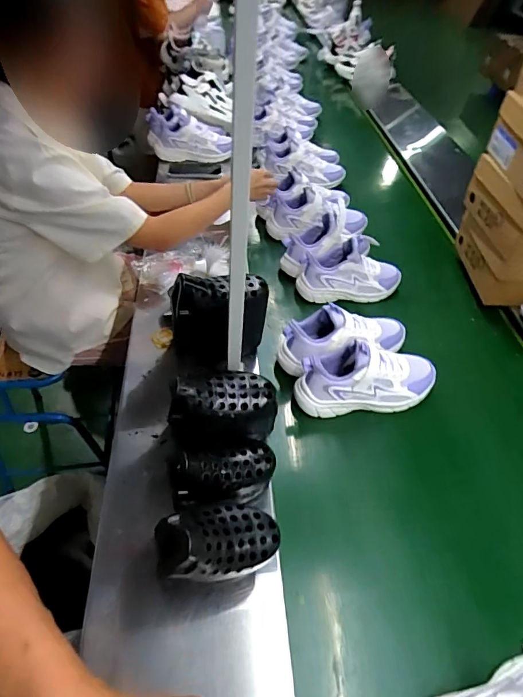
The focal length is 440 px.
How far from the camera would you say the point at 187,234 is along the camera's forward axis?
919 millimetres

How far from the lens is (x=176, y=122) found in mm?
1306

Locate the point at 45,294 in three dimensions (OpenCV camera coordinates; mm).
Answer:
(-471, -117, 957)

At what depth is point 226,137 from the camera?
1.349m

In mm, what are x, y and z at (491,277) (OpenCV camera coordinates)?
(484, -150, 923)

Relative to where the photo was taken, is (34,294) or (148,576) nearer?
(148,576)

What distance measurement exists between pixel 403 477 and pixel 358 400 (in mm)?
141

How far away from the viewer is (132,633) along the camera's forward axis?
51.9cm

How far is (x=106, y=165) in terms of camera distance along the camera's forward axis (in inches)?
39.70

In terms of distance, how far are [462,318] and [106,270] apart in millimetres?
839

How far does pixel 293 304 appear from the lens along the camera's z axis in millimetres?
1024

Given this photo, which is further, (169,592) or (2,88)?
(2,88)

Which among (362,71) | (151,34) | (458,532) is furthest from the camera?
(362,71)

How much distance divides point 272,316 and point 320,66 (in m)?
1.776

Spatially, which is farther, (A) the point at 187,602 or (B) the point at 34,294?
(B) the point at 34,294

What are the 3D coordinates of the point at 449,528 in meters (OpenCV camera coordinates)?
(0.281, 0.269, 0.656)

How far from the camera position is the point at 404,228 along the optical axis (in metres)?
1.233

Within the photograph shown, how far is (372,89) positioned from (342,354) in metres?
1.812

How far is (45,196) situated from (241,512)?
0.645m

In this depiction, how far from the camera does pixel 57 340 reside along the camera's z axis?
3.297 feet

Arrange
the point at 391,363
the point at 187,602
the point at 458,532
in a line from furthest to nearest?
the point at 391,363 → the point at 458,532 → the point at 187,602

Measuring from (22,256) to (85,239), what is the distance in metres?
0.150

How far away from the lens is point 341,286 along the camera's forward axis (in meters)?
0.943
